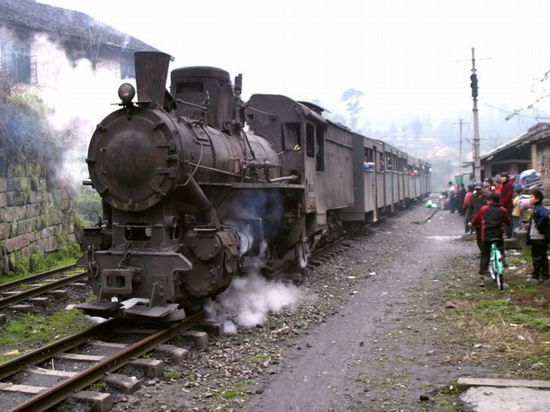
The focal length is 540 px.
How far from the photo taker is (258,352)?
19.2ft

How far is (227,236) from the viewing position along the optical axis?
6.42m

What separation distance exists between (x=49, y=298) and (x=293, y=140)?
4964mm

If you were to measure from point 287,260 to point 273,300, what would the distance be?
247 cm

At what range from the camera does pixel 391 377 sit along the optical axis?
5036 mm

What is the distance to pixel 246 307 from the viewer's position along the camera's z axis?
24.5 feet

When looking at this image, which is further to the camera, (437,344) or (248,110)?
(248,110)

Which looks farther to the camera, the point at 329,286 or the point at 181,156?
the point at 329,286

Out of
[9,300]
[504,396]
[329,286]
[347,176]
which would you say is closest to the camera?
[504,396]

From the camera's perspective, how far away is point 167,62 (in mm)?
6404

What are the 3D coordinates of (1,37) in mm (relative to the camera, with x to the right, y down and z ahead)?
(-9546, -5888, 18615)

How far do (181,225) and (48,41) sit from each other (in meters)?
16.1

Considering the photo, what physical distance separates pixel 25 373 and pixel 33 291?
364 cm

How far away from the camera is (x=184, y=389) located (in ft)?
15.6

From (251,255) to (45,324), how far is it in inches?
118

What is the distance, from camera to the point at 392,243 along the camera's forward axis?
1542 centimetres

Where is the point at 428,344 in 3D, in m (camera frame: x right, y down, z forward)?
(1.70, 1.54, 6.00)

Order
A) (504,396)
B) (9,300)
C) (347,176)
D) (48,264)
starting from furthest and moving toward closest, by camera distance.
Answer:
(347,176) → (48,264) → (9,300) → (504,396)

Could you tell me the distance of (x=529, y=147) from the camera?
23709mm

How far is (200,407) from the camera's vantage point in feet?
14.3

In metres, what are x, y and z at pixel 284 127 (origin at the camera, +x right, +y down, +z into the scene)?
(0.16, -1.45, 9.86)

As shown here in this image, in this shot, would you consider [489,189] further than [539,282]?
Yes

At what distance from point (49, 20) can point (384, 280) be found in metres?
17.3
